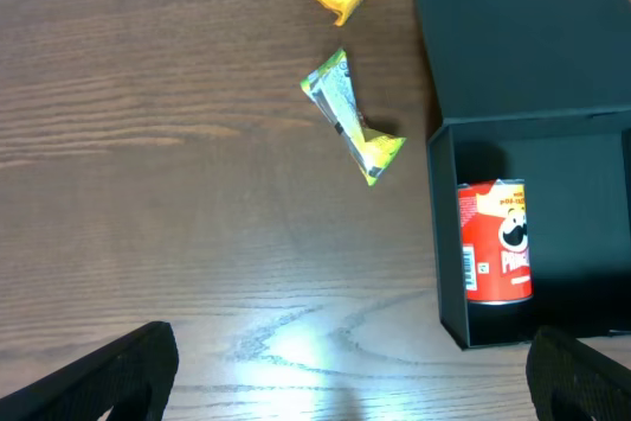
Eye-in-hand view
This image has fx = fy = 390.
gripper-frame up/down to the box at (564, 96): Up by 1.8 centimeters
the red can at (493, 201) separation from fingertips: 25.5 centimeters
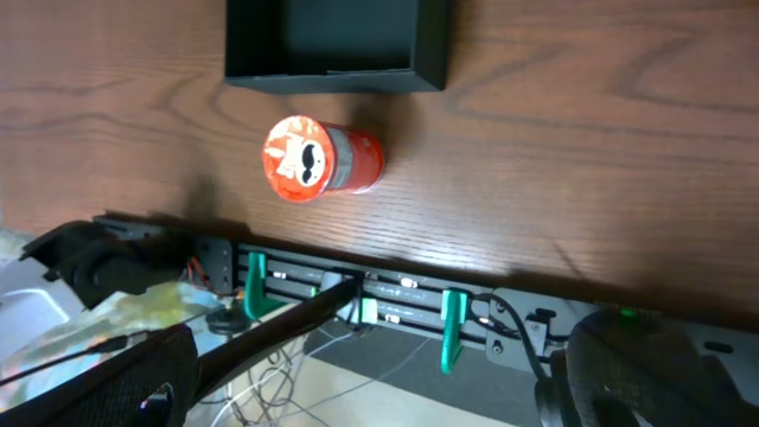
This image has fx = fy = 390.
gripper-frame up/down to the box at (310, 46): Up by 6.1 centimeters
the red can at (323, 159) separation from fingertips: 23.0 centimeters
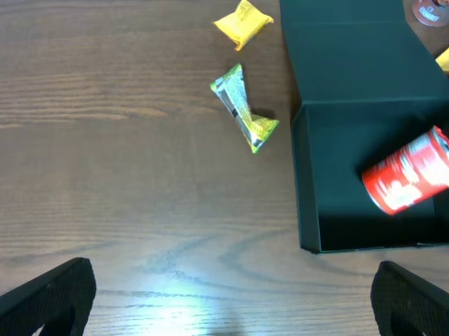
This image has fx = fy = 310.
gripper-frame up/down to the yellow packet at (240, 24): Up by 6.6 centimeters
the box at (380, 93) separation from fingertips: 36.2 centimeters
